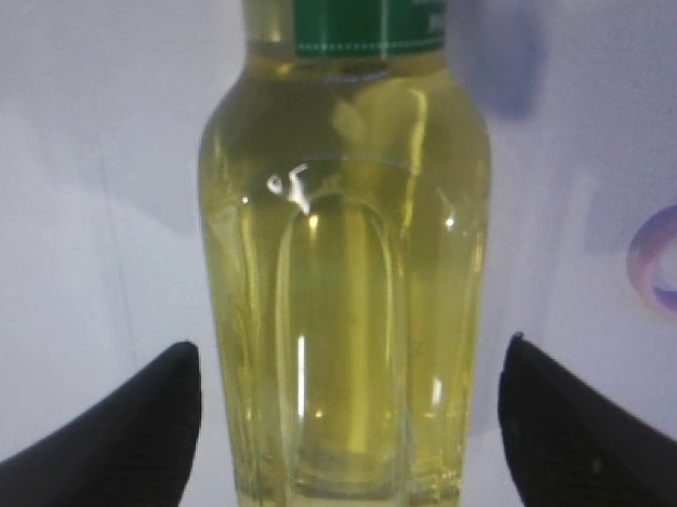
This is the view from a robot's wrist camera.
Question: Taking 32 centimeters as the threshold, is the spot at (467, 78) beyond it from the camera?
Answer: No

Question: Tell me if the spot at (197, 431) is nearer to the camera than 30 centimeters.
Answer: Yes

Question: What depth does the camera see the spot at (108, 104) at in cm? Just the number.
Answer: 15.0

Question: What is the depth value of the spot at (520, 409) in cm? Just the number.
Answer: 10.8

Question: whats closer to the camera the spot at (455, 461) or the spot at (130, 230)
Answer: spot at (130, 230)

Question: At what distance from the camera does the spot at (61, 120) appear in cm? Just the number.
Answer: 15.3

Question: Between the spot at (130, 230) and the spot at (197, 431), what's the distance in cm? Just the number.
Answer: 7.4

Question: Judging from the image, how far is the spot at (61, 120) from the spot at (455, 461) in cm? Just the number.
Answer: 17.5

